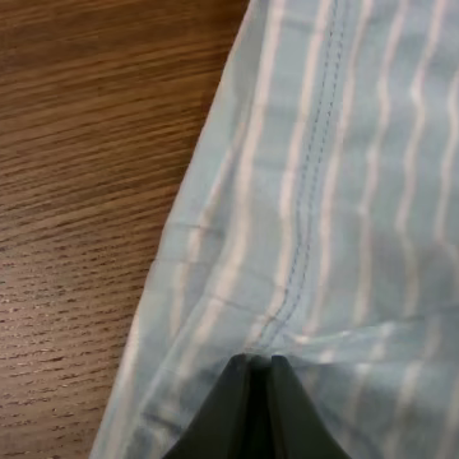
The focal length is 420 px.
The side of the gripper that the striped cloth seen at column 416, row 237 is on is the right.
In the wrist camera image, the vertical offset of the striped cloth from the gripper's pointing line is 24 mm up.
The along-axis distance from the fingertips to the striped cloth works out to 24 mm.
